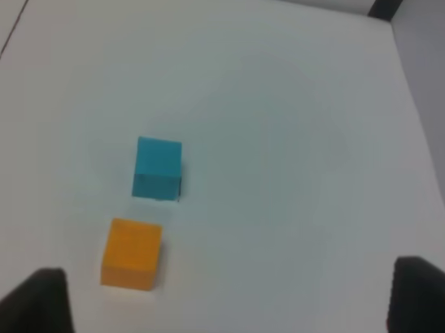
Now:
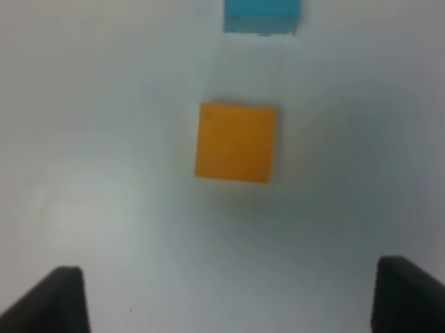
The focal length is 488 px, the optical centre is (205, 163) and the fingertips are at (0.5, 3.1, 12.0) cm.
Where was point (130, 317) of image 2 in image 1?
out of view
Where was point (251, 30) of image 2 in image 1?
[151, 195]
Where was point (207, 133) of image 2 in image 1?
[114, 235]
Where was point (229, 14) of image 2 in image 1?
[136, 173]
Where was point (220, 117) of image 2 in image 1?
[125, 227]
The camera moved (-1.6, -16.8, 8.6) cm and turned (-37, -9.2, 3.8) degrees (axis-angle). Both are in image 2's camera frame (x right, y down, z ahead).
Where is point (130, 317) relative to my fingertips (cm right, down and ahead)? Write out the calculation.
Same point in image 1: out of view, so can't triangulate
Depth by eye ≈ 29.5 cm
Right of the camera = (x - centre x) × depth / focal length = (130 - 205) × 29.5 / 488 = -4.5 cm
Down from the camera = (y - centre y) × depth / focal length = (317 - 163) × 29.5 / 488 = 9.3 cm
From the fingertips = (right, down, depth) - fingertips = (-4.5, 9.3, 29.5) - (0.5, 3.1, 12.0) = (-5.0, 6.2, 17.5) cm
Between the fingers? no
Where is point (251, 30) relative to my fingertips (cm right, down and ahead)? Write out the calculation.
Same point in image 1: (151, 195)
Lens distortion: small
With the camera's turn undone = (151, 195) rotated by (37, 9.2, -3.8) degrees = (220, -155)
Parallax in y = -155 - 30 = -185 px
Pixels from centre = -155 - 163 = -318 px
Depth = (focal length × move down - pixels from centre × move ahead) / parallax = (488 × (-16.8) - (-318) × 8.6) / (-185) = (-8198.4 - (-2734.8)) / (-185) = -5463.6 / (-185) = 29.5 cm
Right of the camera = (x - centre x) × depth / focal length = (251 - 205) × 29.5 / 488 = 2.8 cm
Down from the camera = (y - centre y) × depth / focal length = (30 - 163) × 29.5 / 488 = -8.0 cm
From the fingertips = (right, down, depth) - fingertips = (2.8, -8.0, 29.5) - (0.5, 3.1, 12.0) = (2.3, -11.1, 17.5) cm
Between the fingers? no
